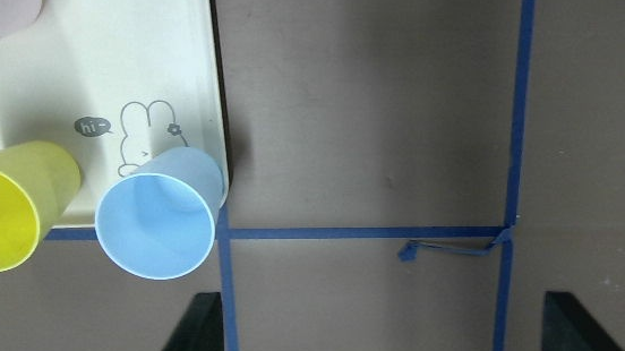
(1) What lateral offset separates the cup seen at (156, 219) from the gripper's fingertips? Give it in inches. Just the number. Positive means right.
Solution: -6.3
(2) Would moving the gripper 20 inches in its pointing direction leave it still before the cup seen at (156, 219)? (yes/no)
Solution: no
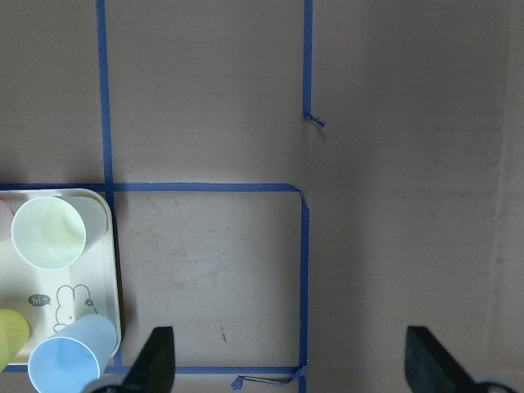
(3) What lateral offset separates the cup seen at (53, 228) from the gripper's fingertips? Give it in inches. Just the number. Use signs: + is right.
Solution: -10.8
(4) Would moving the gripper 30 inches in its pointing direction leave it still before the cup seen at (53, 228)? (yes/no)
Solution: no
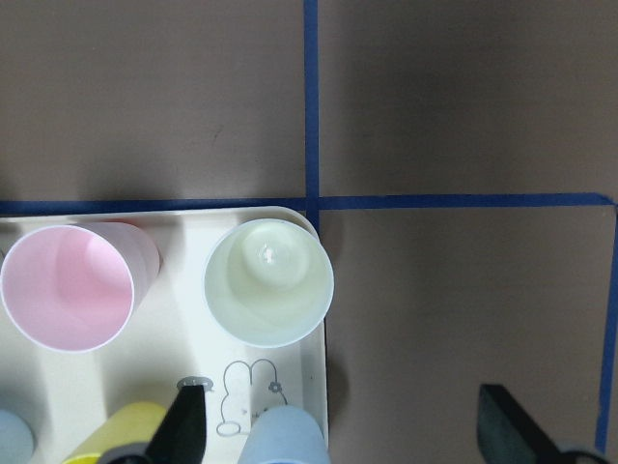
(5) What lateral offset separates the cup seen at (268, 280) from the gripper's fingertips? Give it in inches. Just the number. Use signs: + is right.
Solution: -1.8
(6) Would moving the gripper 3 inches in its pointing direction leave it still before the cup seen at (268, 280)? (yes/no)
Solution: yes
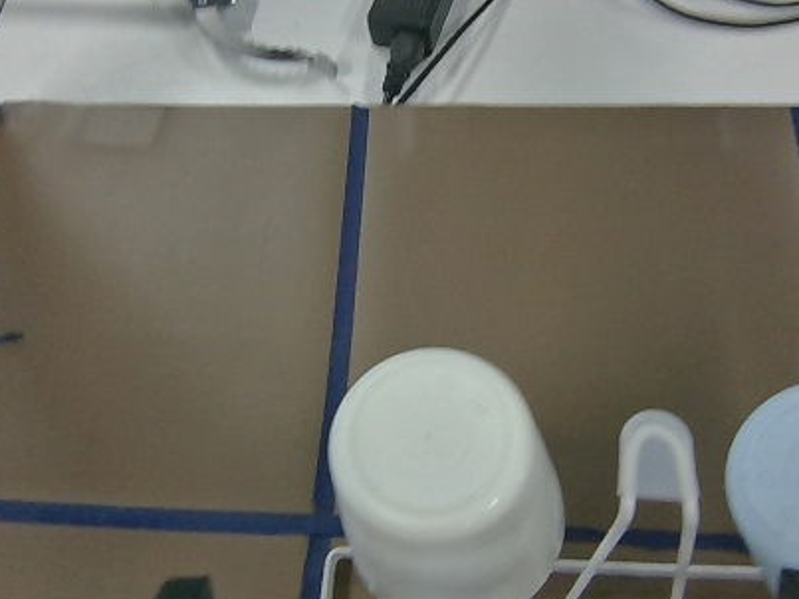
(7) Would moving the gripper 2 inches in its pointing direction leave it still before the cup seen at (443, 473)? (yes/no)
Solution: yes
